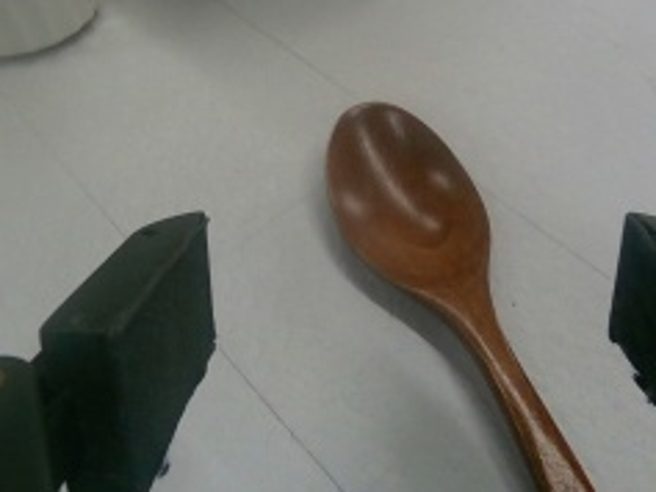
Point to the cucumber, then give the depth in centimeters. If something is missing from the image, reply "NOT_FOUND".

NOT_FOUND

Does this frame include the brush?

nope

